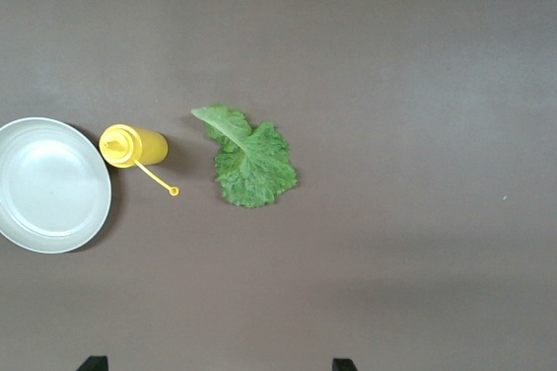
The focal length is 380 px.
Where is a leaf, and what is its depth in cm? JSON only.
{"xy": [253, 168], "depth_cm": 54.4}
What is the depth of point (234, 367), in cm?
63.1
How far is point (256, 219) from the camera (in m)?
0.578
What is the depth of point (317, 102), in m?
0.541
